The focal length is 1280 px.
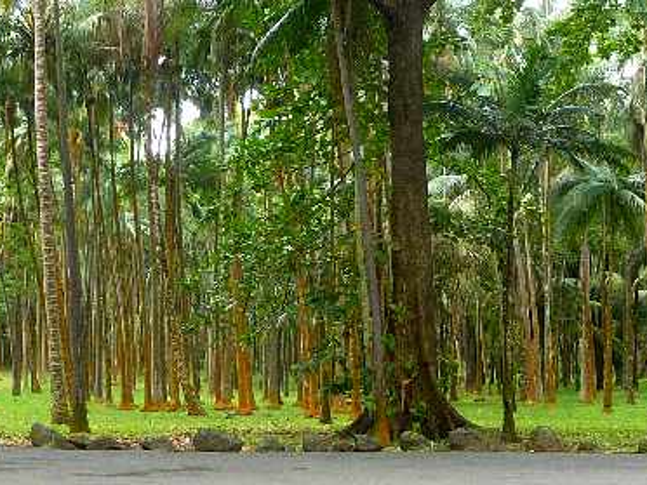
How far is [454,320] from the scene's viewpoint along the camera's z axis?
93.7 feet

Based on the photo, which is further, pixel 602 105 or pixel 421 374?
pixel 602 105

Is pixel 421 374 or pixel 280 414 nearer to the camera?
pixel 421 374

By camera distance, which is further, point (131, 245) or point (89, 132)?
point (131, 245)

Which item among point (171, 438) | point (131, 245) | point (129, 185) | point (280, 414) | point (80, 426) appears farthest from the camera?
point (131, 245)

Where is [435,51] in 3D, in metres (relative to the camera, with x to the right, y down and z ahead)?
(1.74, -2.97, 19.97)

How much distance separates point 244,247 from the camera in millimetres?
18079

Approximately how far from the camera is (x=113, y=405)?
3016 cm

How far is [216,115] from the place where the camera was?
32.5m

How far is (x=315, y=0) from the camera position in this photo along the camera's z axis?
16993mm

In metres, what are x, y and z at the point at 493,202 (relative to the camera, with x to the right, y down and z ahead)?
(2.56, -0.60, 19.46)

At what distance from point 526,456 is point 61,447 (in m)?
5.19

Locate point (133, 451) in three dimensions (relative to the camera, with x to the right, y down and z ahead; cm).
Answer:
(-212, 232, 1415)

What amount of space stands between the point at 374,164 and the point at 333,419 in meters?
7.07

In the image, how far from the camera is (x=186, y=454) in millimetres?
13563

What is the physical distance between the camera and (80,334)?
20083mm

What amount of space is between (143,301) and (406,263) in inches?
669

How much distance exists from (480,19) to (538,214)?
44.8 feet

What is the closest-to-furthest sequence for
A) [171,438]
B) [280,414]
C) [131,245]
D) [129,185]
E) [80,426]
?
[171,438]
[80,426]
[280,414]
[129,185]
[131,245]

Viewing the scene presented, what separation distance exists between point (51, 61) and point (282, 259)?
1034 cm

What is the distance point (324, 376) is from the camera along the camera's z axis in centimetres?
2116

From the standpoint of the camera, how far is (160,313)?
30153 millimetres

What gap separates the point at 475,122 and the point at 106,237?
20547 millimetres
